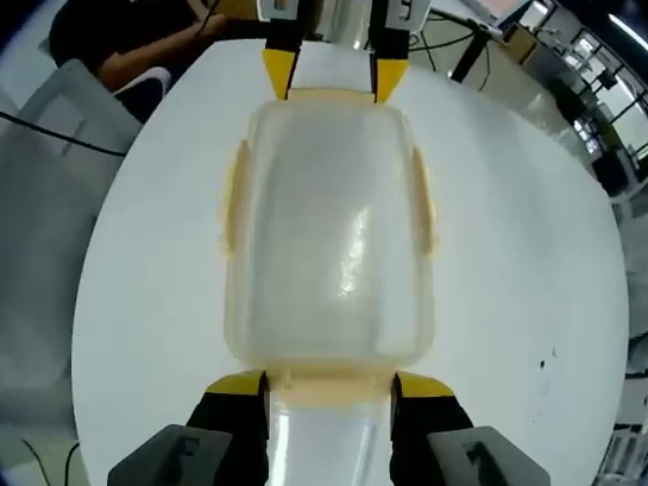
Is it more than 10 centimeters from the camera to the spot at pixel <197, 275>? yes
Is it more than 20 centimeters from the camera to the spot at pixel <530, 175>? yes
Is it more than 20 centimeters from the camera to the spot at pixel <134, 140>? yes
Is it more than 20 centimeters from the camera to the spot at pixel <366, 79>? yes
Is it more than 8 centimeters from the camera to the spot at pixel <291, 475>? yes
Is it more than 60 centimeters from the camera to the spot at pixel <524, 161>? no
